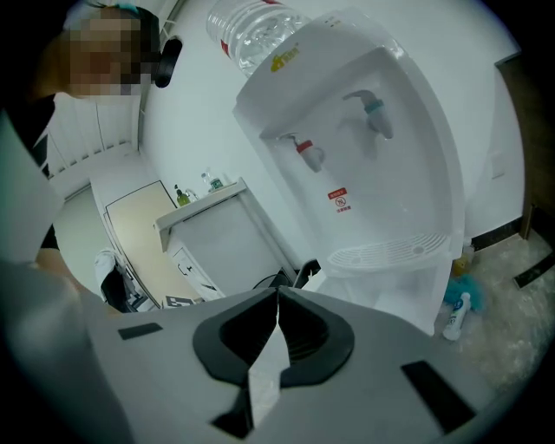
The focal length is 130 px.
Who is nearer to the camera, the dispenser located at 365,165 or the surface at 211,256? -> The dispenser located at 365,165
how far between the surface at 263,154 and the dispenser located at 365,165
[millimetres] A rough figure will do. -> Approximately 178 mm
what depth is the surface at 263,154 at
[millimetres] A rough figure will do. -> Approximately 229 mm
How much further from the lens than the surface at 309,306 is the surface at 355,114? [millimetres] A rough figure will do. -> Approximately 76 mm
